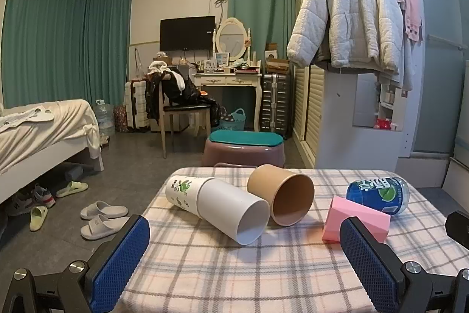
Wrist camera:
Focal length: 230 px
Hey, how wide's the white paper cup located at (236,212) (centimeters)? Best guess: 7 cm.
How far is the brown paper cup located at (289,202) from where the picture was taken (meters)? Around 0.40 m.
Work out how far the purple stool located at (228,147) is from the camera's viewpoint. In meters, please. The camera is 0.90 m from the purple stool located at (228,147).
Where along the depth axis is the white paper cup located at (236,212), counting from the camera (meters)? That's 0.30 m.
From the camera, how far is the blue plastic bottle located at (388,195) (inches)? I'd say 13 in.
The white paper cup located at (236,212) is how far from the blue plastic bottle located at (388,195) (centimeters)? It comes to 26 cm.
